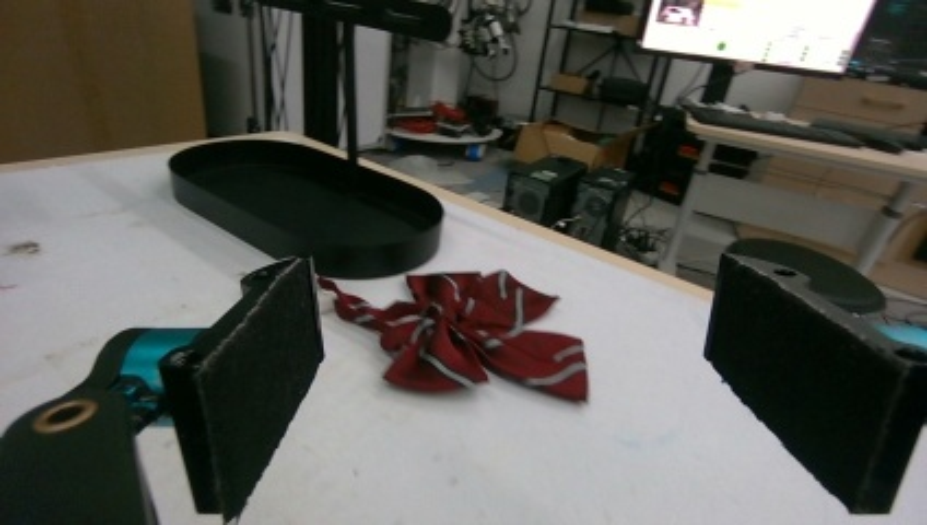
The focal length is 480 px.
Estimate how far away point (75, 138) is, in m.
1.571
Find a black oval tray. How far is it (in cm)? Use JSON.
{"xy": [304, 204], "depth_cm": 47.2}
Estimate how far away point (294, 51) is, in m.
1.789
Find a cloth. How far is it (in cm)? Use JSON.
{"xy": [455, 333], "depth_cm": 29.4}
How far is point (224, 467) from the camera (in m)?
0.062
